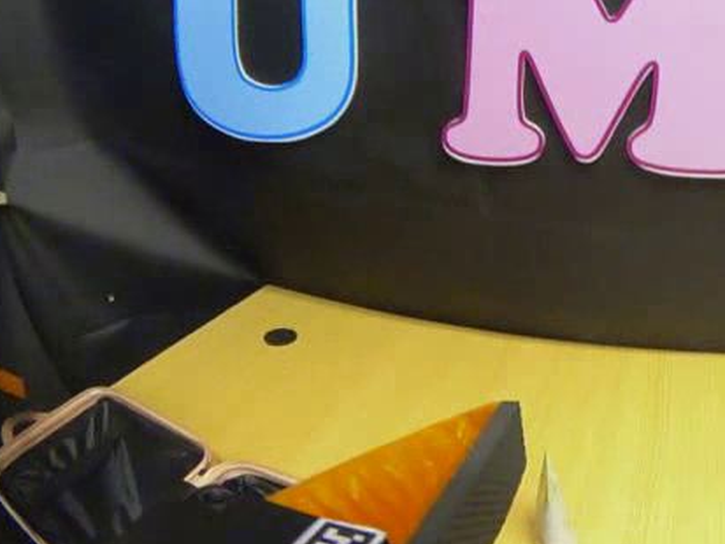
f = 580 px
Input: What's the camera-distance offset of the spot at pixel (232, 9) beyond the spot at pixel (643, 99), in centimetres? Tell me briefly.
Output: By about 13.9 centimetres.
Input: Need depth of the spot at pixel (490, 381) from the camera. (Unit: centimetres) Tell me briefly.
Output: Roughly 73.0 centimetres from the viewpoint.
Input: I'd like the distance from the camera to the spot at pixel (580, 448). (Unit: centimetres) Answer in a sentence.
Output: I'd say 58.3 centimetres.
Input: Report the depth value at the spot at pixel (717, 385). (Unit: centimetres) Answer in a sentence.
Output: The spot at pixel (717, 385) sits about 60.8 centimetres away.
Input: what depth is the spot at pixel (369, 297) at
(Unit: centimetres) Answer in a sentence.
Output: The depth is 89.3 centimetres.
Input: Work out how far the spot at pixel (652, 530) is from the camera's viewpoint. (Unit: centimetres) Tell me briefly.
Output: About 45.0 centimetres.
